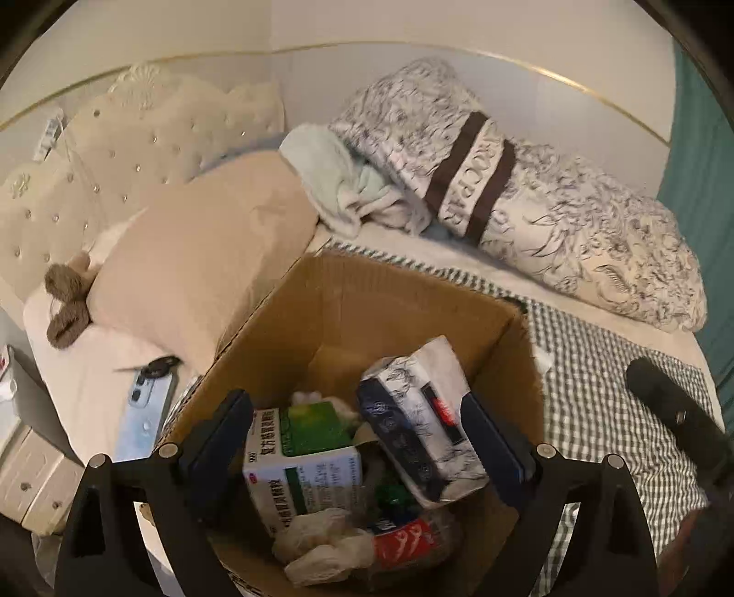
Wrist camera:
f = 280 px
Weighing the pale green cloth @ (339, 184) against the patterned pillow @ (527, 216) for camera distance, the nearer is the patterned pillow.
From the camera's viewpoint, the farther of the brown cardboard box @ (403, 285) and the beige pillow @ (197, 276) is the beige pillow.
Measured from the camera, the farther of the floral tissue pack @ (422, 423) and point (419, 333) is point (419, 333).
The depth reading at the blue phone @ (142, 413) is 26.6 cm.
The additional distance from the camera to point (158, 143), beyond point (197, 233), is 32.1 cm.
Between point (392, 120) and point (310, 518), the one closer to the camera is point (310, 518).
